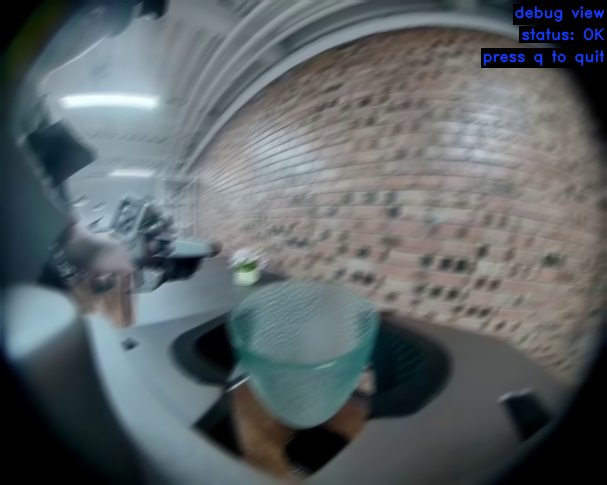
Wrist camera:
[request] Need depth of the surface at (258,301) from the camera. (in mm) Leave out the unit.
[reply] 82
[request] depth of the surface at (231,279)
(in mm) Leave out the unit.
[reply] 798
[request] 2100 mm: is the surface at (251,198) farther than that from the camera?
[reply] no
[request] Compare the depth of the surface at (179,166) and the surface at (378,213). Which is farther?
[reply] surface at (179,166)
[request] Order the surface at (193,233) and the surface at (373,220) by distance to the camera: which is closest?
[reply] surface at (373,220)
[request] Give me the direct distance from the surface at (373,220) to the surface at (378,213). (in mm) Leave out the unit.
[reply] 36
